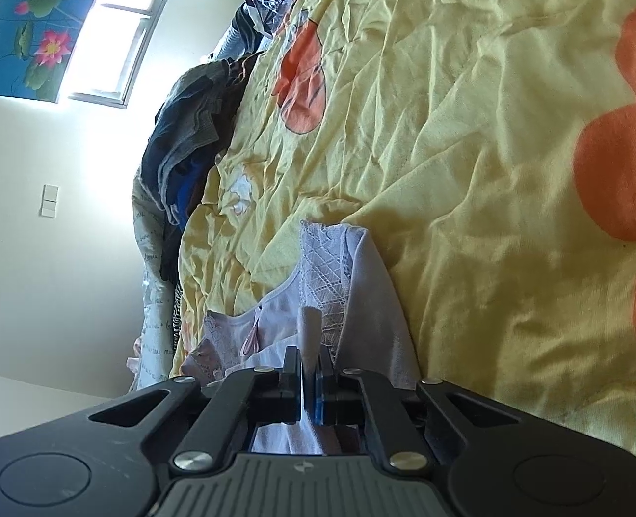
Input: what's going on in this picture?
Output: a dark gripper is holding a pale lilac garment over a rumpled yellow sheet with orange patches, with a pile of clothes and a window in the background.
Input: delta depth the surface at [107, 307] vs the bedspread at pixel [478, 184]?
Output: 1.67 m
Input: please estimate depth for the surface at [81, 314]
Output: 1.73 m
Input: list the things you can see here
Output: gripper, pale garment, patterned yellow sheet, clothes pile, window, light switch, flower picture
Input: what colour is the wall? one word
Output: white
